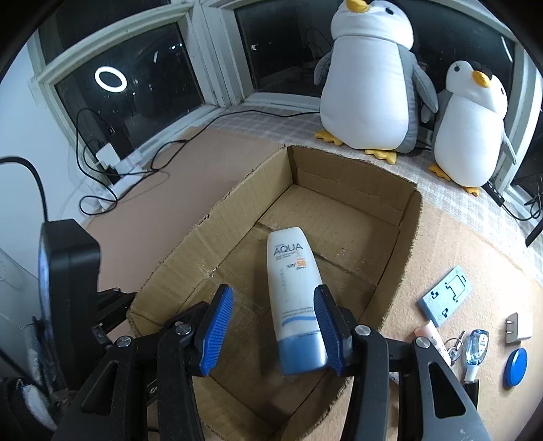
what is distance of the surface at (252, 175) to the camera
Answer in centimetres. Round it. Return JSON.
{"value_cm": 21}
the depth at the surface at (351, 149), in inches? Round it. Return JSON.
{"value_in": 12}
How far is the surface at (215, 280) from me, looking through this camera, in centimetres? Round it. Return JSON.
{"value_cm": 21}
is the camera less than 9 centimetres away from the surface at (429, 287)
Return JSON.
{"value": false}
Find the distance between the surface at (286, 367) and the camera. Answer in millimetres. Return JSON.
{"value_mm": 134}
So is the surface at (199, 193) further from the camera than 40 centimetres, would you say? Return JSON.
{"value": false}
